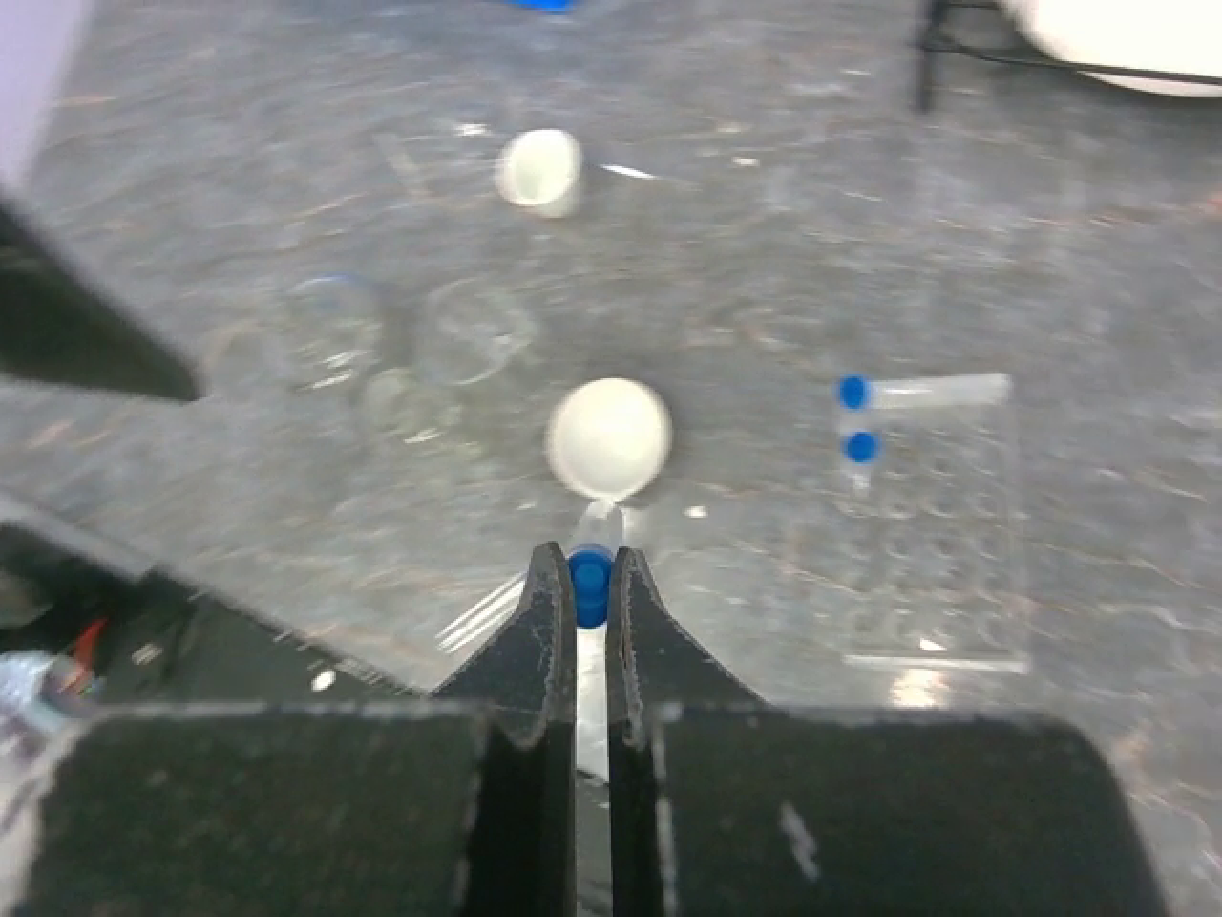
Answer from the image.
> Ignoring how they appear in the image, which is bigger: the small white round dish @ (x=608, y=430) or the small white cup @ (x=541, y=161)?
the small white round dish
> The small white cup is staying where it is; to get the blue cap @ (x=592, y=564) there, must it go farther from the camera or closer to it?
farther
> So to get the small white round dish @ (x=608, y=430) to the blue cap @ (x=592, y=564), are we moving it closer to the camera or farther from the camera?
closer
